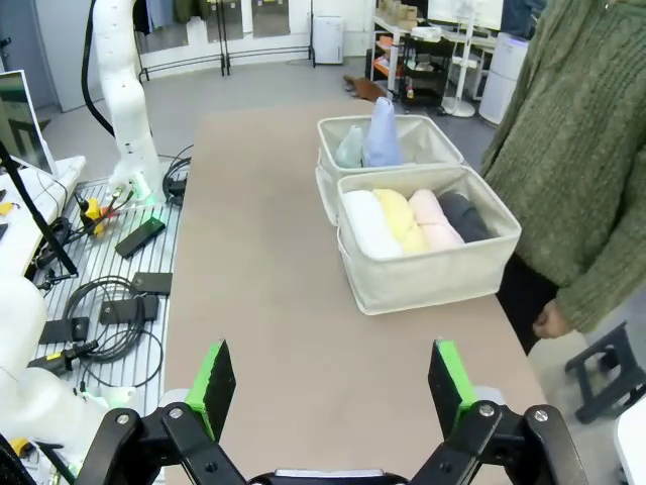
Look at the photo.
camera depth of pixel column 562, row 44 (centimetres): 47.9
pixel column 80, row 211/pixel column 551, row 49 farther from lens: pixel column 80, row 211
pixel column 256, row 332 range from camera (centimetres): 58.5
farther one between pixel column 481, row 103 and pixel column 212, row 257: pixel column 481, row 103
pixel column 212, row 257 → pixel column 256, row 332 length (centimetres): 20.0
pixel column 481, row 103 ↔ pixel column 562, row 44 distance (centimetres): 312.1
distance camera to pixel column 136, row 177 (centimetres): 99.5
